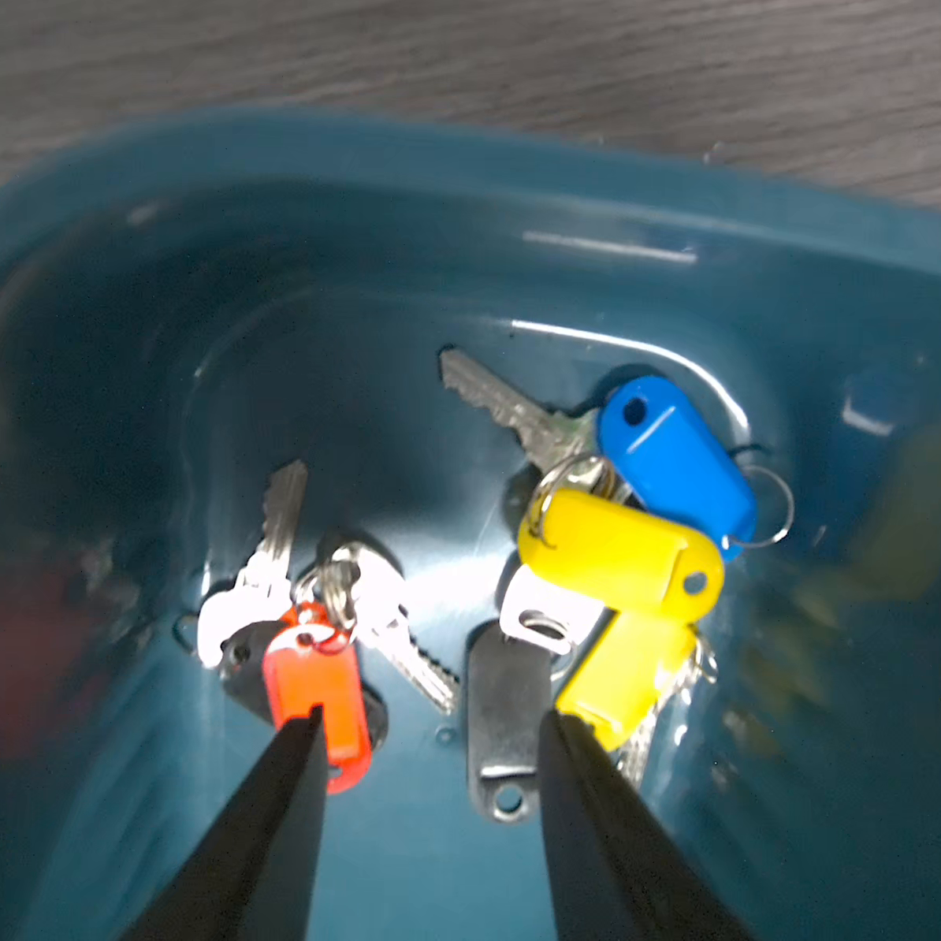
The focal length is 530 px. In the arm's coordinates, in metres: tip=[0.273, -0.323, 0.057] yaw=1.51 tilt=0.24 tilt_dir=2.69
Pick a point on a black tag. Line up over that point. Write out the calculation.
Black tag: at (504, 715)
Where the gripper would land: (405, 630)
Offset right in the image ≈ 0.025 m
Offset up in the image ≈ -0.023 m
Image right, in the arm's axes = (cos(yaw), sin(yaw)) = (cos(1.51), sin(1.51)) = (0.061, 0.998)
Image up, in the arm's axes = (-sin(yaw), cos(yaw)) = (-0.998, 0.061)
Move = offset right × image right + offset up × image up = 0.025 × (0.061, 0.998) + (-0.023) × (-0.998, 0.061) = (0.024, 0.024) m
New position = tip + move = (0.273, -0.323) + (0.024, 0.024) = (0.297, -0.299) m
Length of the move = √(0.024² + 0.024²) = 0.034 m
Lined up before moving (within 0.02 m)? 0.034 ≥ 0.02, so no
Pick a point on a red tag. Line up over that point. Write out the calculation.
Red tag: at (319, 683)
Where the gripper would land: (405, 630)
Offset right in the image ≈ -0.021 m
Offset up in the image ≈ -0.010 m
Image right, in the arm's axes = (cos(yaw), sin(yaw)) = (cos(1.51), sin(1.51)) = (0.061, 0.998)
Image up, in the arm's axes = (-sin(yaw), cos(yaw)) = (-0.998, 0.061)
Move = offset right × image right + offset up × image up = -0.021 × (0.061, 0.998) + (-0.010) × (-0.998, 0.061) = (0.009, -0.022) m
New position = tip + move = (0.273, -0.323) + (0.009, -0.022) = (0.282, -0.345) m
Length of the move = √(0.009² + (-0.022)²) = 0.024 m
Lined up before moving (within 0.02 m)? 0.024 ≥ 0.02, so no
